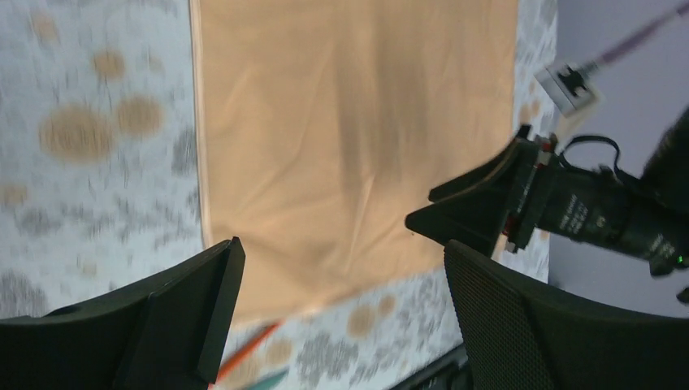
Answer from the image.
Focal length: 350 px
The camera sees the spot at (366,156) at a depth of 39.2 centimeters.
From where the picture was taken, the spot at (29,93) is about 22.1 centimeters away.
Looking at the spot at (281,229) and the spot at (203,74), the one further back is the spot at (281,229).
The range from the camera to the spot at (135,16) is 25.0 centimeters.
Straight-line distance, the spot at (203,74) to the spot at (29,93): 11.1 centimeters.
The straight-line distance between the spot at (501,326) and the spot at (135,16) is 30.0 centimeters.
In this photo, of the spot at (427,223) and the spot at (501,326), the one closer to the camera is the spot at (501,326).
